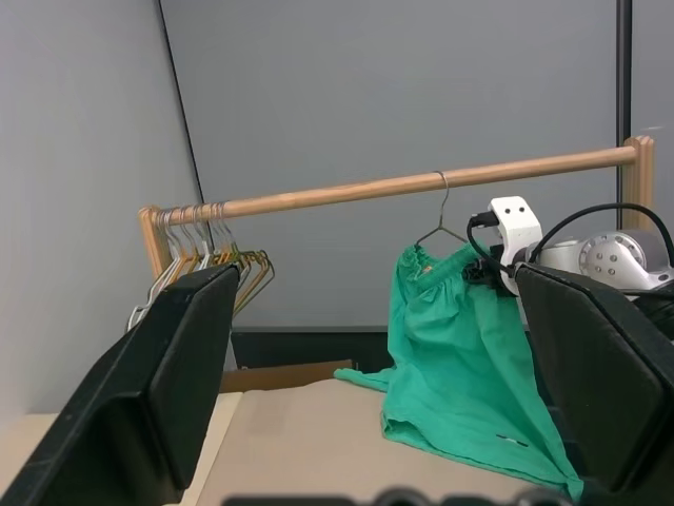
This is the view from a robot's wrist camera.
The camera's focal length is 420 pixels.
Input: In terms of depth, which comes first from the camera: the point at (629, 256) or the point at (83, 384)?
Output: The point at (83, 384).
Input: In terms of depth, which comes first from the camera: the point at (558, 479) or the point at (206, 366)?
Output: The point at (206, 366).
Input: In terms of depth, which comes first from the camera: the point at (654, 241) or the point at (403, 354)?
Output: The point at (654, 241).
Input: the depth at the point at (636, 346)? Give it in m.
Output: 0.065m.
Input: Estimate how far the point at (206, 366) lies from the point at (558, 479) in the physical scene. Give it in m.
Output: 0.499m.
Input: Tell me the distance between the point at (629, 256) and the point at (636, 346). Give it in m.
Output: 0.332m.
